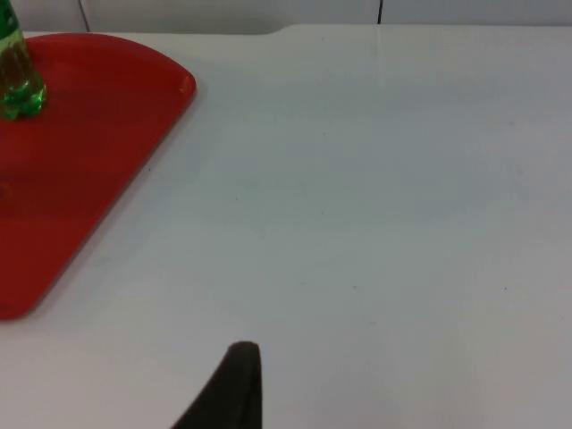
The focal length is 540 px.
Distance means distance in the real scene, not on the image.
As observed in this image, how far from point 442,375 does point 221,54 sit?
47.2 centimetres

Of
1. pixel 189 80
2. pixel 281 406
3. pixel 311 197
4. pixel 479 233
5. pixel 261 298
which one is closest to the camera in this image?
pixel 281 406

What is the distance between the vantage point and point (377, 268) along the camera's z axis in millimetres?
468

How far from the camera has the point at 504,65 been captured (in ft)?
2.145

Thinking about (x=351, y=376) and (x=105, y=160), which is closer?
(x=351, y=376)

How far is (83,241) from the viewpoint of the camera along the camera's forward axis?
49.2 cm

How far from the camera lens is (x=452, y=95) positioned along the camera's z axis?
0.620 m

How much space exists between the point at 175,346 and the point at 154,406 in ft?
0.158

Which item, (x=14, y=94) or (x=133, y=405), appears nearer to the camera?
(x=133, y=405)

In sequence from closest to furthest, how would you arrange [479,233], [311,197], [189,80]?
[479,233], [311,197], [189,80]

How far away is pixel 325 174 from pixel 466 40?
29.9 cm

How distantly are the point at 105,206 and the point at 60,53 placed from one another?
0.267 m

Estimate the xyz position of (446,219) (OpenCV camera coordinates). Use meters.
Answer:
(0.148, -0.010, 0.502)

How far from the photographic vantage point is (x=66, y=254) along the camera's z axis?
48.1 cm

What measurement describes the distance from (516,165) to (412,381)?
263mm

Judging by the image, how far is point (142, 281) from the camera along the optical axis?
466mm

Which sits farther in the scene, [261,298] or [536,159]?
[536,159]

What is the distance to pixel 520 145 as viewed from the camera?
0.564 m

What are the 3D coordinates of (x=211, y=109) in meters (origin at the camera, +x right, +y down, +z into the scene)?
(-0.083, -0.136, 0.615)

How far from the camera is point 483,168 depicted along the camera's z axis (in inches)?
21.39

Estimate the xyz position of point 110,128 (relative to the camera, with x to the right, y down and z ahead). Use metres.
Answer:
(-0.189, -0.110, 0.593)

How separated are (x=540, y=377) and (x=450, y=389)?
0.068m

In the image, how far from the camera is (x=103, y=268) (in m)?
0.477
